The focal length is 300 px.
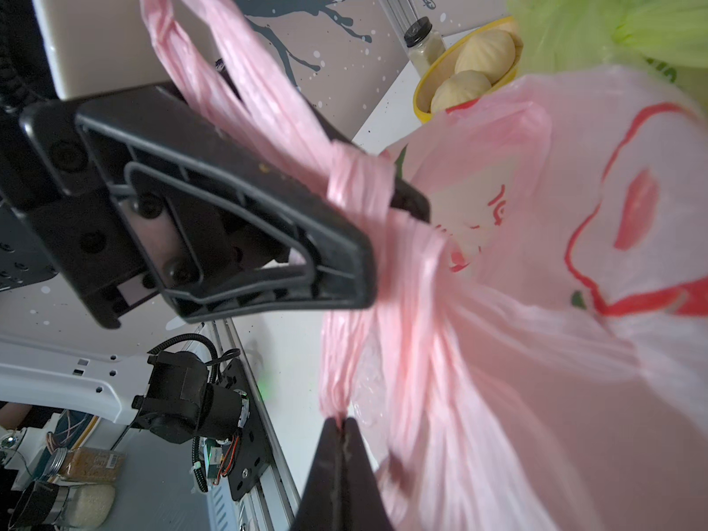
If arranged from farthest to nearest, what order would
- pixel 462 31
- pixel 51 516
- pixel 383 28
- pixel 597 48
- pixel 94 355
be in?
1. pixel 383 28
2. pixel 462 31
3. pixel 51 516
4. pixel 94 355
5. pixel 597 48

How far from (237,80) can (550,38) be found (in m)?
0.19

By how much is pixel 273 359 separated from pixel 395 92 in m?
0.56

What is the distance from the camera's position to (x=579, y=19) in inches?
6.23

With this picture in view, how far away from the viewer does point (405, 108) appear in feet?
1.92

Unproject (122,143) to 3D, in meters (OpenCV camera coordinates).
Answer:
(-0.065, -0.032, 0.080)

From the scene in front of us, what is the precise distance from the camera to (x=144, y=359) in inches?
14.12

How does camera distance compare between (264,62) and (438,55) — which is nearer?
(264,62)

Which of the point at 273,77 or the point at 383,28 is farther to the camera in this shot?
the point at 383,28

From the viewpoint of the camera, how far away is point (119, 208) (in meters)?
0.09

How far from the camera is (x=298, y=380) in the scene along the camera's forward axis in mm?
411

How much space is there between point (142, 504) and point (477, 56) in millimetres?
826

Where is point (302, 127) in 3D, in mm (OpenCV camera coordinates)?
(-15, -36, 81)

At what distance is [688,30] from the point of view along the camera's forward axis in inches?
4.70

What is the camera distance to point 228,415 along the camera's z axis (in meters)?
0.41

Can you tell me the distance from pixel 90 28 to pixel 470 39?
18.93 inches

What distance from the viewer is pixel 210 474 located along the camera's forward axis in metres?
0.41
